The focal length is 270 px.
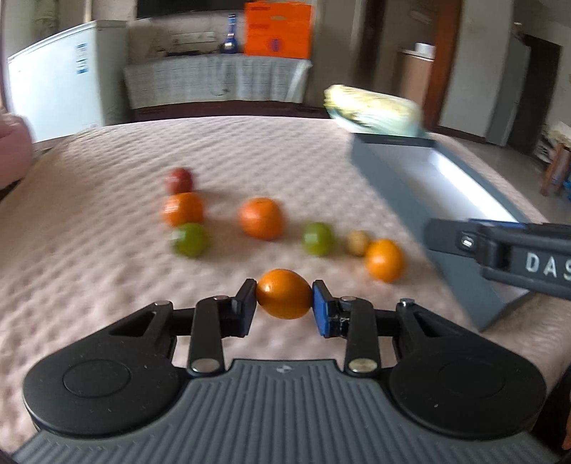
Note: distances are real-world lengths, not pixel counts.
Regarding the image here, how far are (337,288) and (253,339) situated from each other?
0.075m

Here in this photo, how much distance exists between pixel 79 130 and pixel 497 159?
150.61 inches

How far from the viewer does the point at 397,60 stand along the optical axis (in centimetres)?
286.5

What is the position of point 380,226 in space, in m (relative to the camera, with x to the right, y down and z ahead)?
(0.098, 0.003, 0.263)

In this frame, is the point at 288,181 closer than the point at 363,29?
Yes

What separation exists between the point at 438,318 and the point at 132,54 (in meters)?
2.393

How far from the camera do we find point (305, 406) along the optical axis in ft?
0.154

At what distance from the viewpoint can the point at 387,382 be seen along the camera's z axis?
2.10 inches

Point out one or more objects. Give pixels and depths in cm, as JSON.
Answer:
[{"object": "table", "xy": [107, 250], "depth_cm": 20.5}, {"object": "orange", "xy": [284, 293], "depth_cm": 13.8}]

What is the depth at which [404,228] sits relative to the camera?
263 mm

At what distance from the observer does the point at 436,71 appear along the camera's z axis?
6.677 feet

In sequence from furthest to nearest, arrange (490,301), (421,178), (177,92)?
(177,92), (421,178), (490,301)

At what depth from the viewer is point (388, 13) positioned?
2427mm

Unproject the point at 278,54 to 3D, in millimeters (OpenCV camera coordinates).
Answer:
(-43, -1079, 1454)

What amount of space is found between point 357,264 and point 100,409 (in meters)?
0.211

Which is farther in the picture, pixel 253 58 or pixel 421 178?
pixel 253 58

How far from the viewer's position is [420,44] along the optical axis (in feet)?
7.844

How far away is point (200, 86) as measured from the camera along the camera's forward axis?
1.509 m
